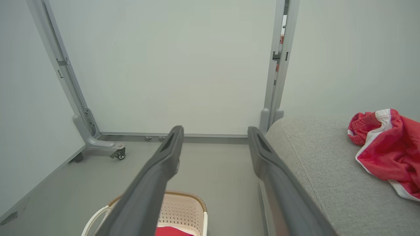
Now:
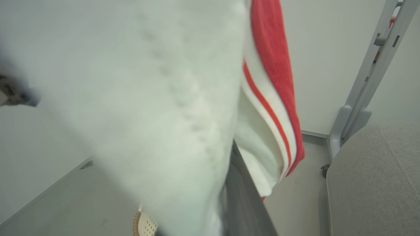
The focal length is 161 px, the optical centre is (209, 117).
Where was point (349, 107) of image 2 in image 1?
[267, 110]
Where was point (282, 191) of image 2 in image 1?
[228, 192]
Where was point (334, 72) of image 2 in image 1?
[250, 83]
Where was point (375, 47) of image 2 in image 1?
[274, 61]
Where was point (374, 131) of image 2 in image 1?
[278, 126]
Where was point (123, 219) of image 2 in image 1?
out of view
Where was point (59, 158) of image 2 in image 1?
out of view
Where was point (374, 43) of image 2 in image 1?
[273, 58]
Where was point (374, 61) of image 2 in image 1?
[276, 71]
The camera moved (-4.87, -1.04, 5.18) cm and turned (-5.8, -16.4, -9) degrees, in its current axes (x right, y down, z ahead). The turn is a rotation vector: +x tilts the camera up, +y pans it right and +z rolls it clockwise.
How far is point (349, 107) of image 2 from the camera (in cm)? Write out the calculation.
Same point in image 1: (267, 110)
Lens distortion: too large to triangulate
Estimated depth ≈ 60.3 cm
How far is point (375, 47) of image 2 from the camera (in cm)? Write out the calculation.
Same point in image 1: (274, 61)
Lens distortion: too large to triangulate
Estimated depth ≈ 49.2 cm
